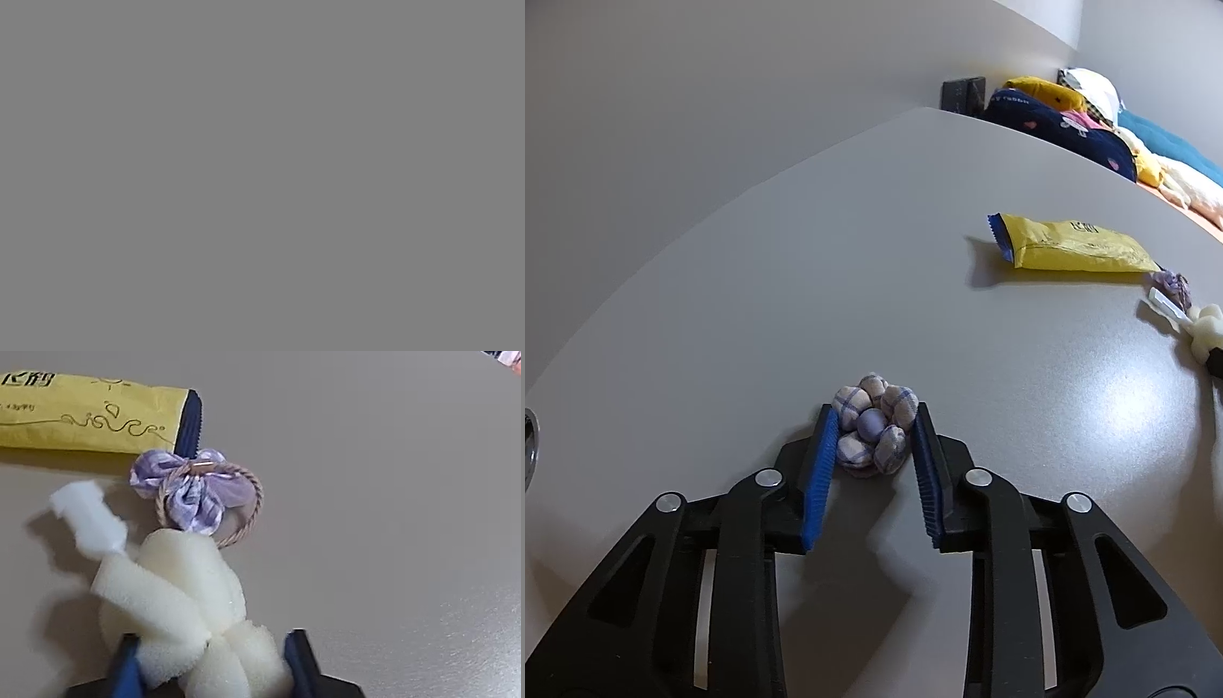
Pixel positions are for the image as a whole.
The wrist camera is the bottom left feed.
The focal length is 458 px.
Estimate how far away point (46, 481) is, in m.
0.171
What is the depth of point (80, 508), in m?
0.151
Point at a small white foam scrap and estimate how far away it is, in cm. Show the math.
Pixel: (86, 516)
Edges: (72, 533), (109, 508)
Size in pixels = √((109 - 72)² + (533 - 508)²) = 45 px
Real size ≈ 1.5 cm
Depth = focal length × real size / size in pixels = 458 × 1.5 / 45 = 15.3 cm
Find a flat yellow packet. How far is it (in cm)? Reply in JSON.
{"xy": [49, 408], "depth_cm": 17.0}
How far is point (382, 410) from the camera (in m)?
0.200
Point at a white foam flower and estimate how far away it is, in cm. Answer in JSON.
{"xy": [199, 620], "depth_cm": 11.2}
